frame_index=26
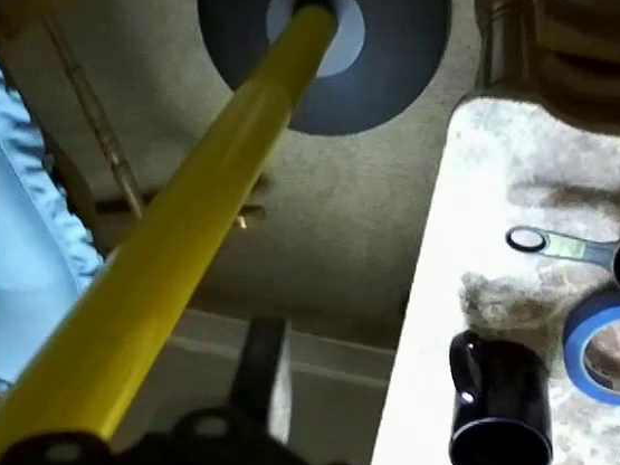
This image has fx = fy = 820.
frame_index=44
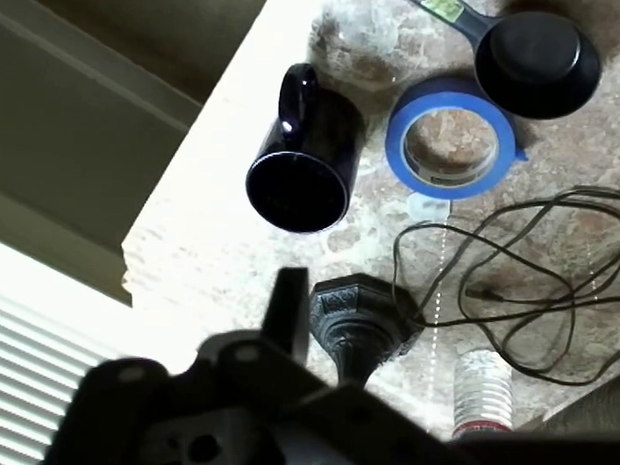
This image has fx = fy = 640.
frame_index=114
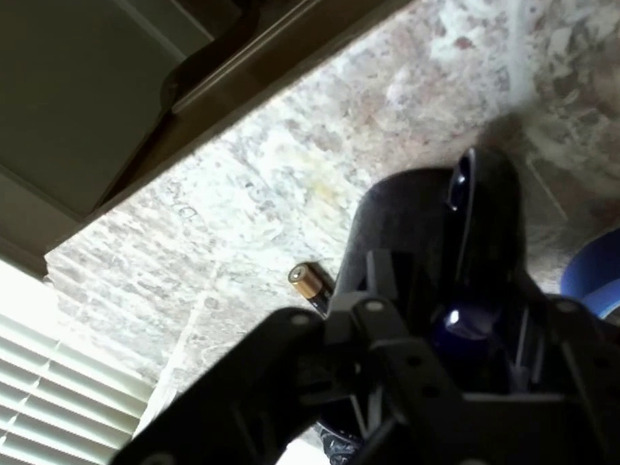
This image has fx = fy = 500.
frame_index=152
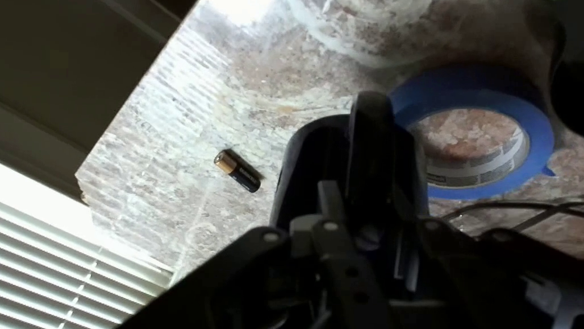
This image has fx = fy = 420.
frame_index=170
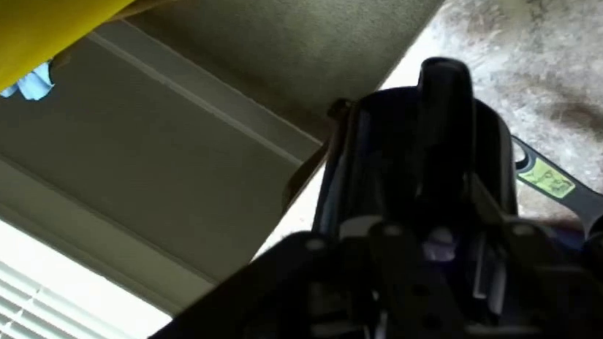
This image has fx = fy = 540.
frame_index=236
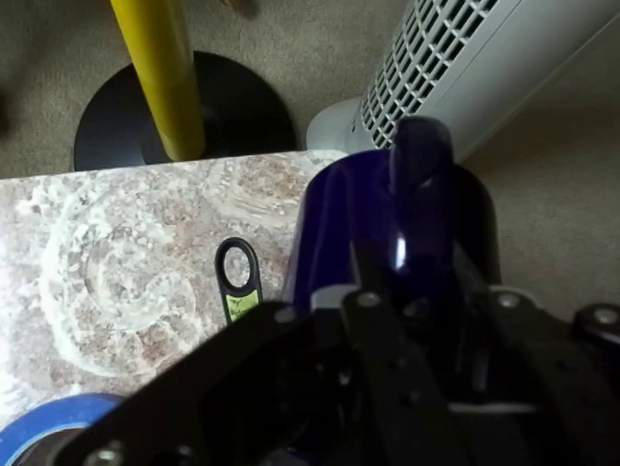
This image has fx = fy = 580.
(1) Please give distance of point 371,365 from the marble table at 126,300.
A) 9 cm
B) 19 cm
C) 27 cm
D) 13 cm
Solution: C
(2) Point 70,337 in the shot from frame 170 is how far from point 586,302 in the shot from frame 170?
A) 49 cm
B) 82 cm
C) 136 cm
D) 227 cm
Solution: B
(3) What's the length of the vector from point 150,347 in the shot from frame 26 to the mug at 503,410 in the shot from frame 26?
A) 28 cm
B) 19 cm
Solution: A
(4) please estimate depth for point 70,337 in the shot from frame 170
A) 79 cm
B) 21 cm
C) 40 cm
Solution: A
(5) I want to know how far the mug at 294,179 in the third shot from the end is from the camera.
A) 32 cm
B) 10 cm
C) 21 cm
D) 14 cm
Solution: C
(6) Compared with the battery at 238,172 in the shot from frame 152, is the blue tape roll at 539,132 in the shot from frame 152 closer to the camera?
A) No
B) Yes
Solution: B
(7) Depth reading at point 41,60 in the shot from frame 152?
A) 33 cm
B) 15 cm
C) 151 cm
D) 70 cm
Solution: D
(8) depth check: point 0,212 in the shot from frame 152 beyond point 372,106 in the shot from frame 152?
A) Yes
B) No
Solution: A
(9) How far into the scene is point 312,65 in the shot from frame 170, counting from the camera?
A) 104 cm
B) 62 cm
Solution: A
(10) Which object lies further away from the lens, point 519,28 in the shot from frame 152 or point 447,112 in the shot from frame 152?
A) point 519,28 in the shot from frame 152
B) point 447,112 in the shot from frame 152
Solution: B
